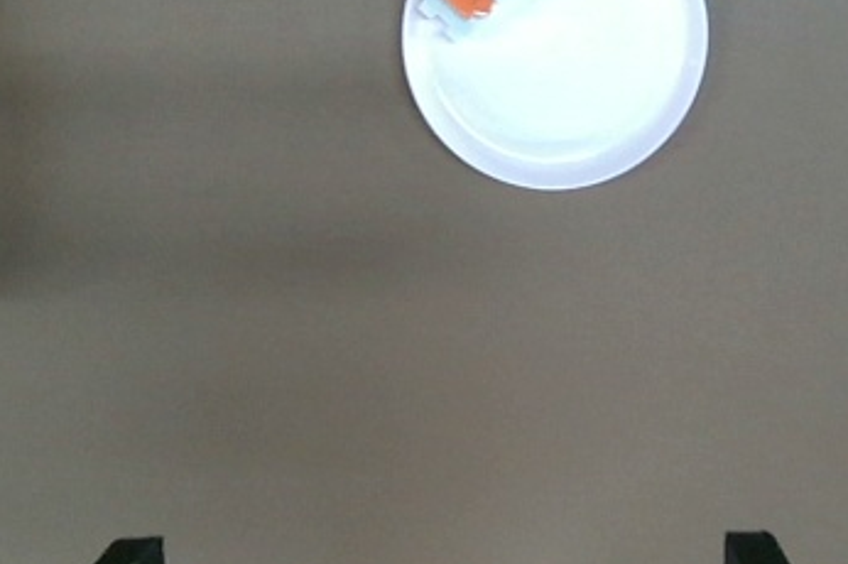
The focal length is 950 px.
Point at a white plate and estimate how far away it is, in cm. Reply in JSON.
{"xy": [569, 87], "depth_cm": 59.7}
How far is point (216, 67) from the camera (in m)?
0.592
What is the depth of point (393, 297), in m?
0.630
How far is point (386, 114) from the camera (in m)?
0.601
